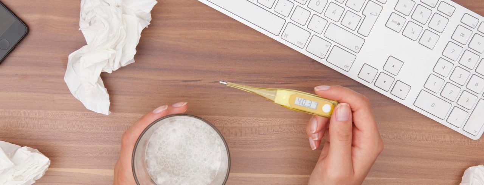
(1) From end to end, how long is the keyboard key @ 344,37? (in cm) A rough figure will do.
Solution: 4 cm
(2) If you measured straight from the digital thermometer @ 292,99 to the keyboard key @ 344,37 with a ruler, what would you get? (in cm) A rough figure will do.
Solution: 11 cm
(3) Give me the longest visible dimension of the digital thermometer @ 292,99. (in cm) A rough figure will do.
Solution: 11 cm
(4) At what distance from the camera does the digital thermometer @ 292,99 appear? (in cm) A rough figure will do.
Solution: 41 cm
